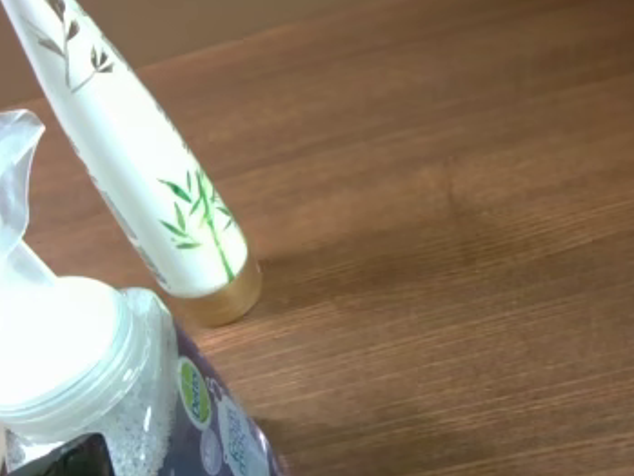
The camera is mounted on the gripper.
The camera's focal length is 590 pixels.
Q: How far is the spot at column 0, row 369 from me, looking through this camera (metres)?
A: I'd say 0.151 metres.
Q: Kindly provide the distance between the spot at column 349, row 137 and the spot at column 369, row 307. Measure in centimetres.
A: Somewhere around 15.7 centimetres.
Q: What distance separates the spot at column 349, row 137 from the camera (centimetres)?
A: The depth is 41.5 centimetres.
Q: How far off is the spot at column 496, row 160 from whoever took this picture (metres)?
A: It's 0.350 metres away.
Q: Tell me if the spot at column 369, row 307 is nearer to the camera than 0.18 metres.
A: no
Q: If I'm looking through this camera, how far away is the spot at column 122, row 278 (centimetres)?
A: I'd estimate 37.9 centimetres.
